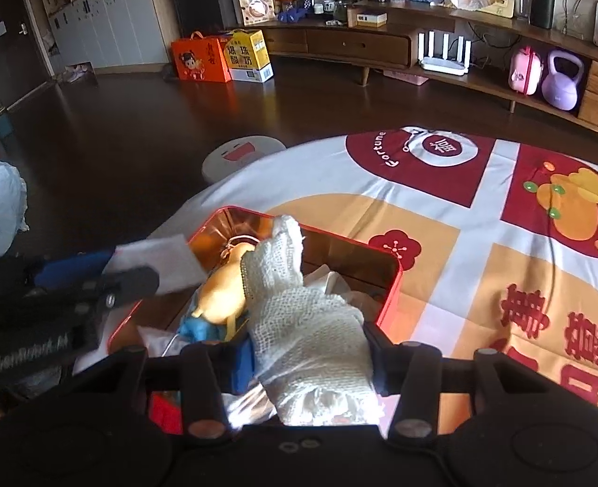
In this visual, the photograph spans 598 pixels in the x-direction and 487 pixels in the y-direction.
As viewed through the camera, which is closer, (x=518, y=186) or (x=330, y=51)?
(x=518, y=186)

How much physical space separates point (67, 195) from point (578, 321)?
194.1cm

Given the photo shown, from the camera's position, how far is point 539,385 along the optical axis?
0.065 metres

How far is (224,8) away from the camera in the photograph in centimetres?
176.3

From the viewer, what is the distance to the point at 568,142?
1.159 m

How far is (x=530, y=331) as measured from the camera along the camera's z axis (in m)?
0.256

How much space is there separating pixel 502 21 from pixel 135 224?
179.8cm

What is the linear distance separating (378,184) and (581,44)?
151.4 cm

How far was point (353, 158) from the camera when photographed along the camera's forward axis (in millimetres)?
463

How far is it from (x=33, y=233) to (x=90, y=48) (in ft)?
8.725

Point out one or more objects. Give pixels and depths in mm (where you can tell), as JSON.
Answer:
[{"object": "paper", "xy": [159, 260]}, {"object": "yellow toy", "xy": [221, 288], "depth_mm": 258}]

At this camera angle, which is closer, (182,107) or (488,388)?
(488,388)

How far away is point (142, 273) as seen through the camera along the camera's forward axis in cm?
17.4

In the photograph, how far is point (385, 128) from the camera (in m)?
1.416

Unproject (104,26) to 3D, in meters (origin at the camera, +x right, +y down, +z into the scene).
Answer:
(-1.840, -2.029, 2.442)

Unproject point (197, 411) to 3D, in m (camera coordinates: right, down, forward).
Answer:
(-0.020, 0.033, 0.062)

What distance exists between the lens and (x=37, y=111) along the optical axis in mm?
2800

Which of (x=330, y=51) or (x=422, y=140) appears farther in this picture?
(x=330, y=51)
